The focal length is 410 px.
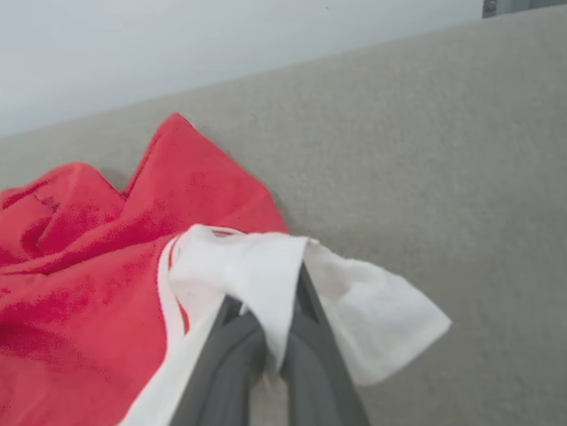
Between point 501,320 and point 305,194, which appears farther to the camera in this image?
point 305,194

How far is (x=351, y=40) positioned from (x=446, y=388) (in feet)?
1.41

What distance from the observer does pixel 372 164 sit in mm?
277

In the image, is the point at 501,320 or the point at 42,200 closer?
the point at 501,320

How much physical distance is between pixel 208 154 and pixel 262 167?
0.132ft

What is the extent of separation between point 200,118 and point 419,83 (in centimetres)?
18.1

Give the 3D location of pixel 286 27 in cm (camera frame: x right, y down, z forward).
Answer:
(0.4, -22.8, 49.2)

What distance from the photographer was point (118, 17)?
0.47 meters

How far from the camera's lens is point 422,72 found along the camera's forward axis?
31.2 centimetres

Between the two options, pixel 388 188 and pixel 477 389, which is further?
pixel 388 188

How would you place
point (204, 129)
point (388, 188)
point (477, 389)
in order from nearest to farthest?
point (477, 389) < point (388, 188) < point (204, 129)

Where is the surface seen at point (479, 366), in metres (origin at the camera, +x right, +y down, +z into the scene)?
(0.093, 0.073, 0.202)

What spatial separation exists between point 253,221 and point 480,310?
5.16 inches

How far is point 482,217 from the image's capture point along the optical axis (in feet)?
0.79

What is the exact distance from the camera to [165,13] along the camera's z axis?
470 millimetres

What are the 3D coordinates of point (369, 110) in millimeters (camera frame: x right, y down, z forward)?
(64, -76, 304)

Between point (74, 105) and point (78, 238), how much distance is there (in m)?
0.40

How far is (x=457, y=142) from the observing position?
27.0cm

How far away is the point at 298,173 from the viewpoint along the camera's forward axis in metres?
0.29

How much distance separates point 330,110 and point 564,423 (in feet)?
0.76

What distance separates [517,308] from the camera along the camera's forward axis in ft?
0.69

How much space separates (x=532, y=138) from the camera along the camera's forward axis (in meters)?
0.26

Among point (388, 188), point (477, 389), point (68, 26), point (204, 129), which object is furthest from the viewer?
point (68, 26)
